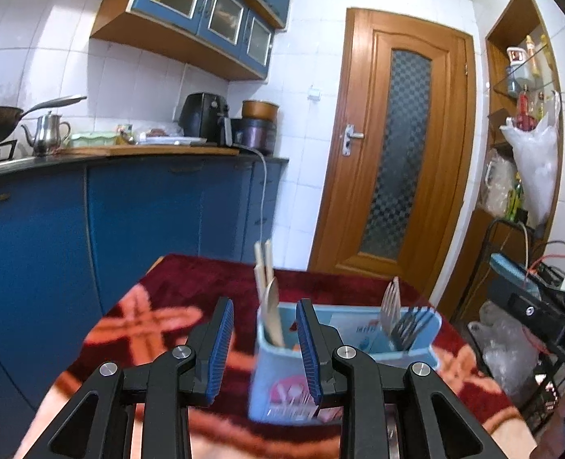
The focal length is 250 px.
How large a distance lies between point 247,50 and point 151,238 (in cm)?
116.8

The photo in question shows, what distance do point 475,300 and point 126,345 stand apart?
96.5 centimetres

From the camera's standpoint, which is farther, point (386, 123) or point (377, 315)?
point (386, 123)

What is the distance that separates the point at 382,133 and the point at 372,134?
2.42 inches

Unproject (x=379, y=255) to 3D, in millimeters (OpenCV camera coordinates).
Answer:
(594, 155, 1431)

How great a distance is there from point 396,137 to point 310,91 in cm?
59.0

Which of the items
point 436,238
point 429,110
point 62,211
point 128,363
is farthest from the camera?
point 436,238

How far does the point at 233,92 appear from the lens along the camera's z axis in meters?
1.562

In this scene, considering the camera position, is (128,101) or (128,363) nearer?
(128,363)

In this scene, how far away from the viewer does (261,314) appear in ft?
0.617

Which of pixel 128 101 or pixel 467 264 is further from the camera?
pixel 467 264

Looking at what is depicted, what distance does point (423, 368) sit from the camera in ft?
0.207

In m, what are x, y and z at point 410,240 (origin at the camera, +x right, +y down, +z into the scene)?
(0.765, 0.061, 1.353)

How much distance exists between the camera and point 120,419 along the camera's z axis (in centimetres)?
4.6

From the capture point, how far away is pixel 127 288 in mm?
644

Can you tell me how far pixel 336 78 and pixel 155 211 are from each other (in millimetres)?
1289

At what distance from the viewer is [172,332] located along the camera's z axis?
0.893 ft

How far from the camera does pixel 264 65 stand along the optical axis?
1.360 metres

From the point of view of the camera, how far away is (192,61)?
1093mm

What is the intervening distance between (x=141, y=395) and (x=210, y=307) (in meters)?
0.293

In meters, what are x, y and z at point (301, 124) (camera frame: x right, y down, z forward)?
(0.123, -0.660, 1.462)

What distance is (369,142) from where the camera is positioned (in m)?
1.277

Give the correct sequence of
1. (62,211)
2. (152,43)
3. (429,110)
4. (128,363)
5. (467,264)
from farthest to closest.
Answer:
(429,110) > (467,264) > (152,43) > (62,211) > (128,363)
